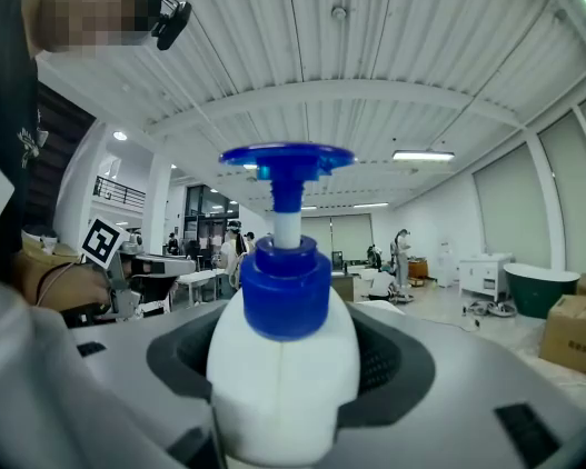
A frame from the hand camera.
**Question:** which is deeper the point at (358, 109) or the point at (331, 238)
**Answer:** point at (331, 238)

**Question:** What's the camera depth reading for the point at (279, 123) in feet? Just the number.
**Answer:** 6.6

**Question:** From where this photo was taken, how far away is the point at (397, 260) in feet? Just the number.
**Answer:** 13.6

